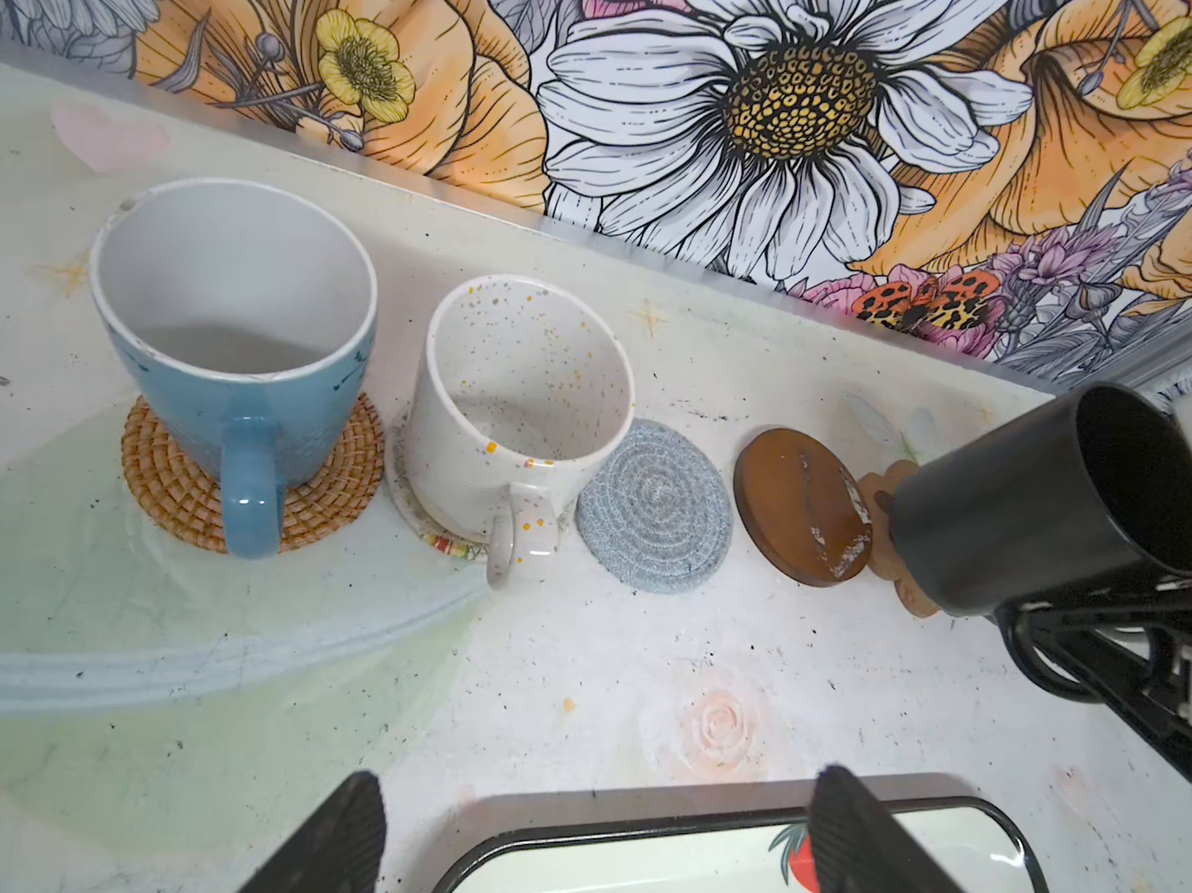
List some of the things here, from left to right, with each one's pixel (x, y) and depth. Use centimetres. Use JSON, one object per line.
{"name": "brown round coaster", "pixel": [182, 498], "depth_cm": 25.1}
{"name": "blue mug", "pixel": [242, 313], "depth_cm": 23.8}
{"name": "colorful beaded coaster", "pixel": [444, 541], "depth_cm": 28.8}
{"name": "white speckled mug", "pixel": [523, 392], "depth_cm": 31.4}
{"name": "gray woven coaster", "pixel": [657, 516], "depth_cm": 34.9}
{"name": "brown round coaster", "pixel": [796, 500], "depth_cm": 39.6}
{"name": "brown round coaster", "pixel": [876, 490], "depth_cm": 44.2}

